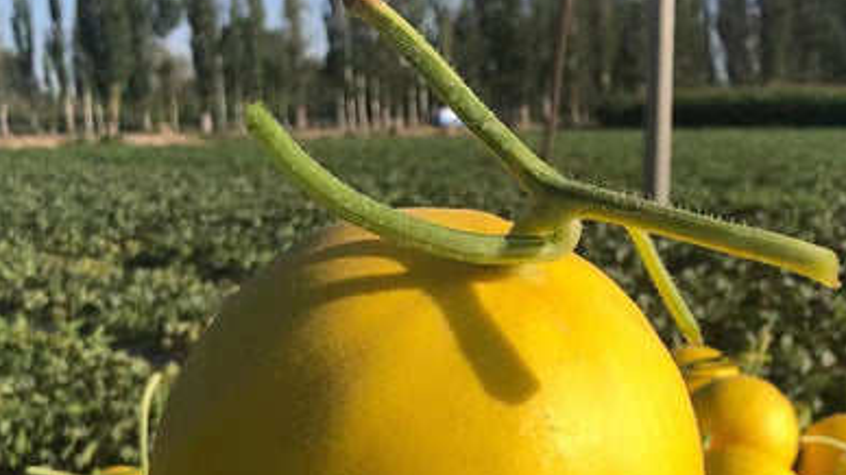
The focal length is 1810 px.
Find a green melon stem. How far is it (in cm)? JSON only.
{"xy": [539, 184], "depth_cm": 44.9}
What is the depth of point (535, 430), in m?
0.44
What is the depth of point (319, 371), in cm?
44.7
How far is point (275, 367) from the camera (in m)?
0.45
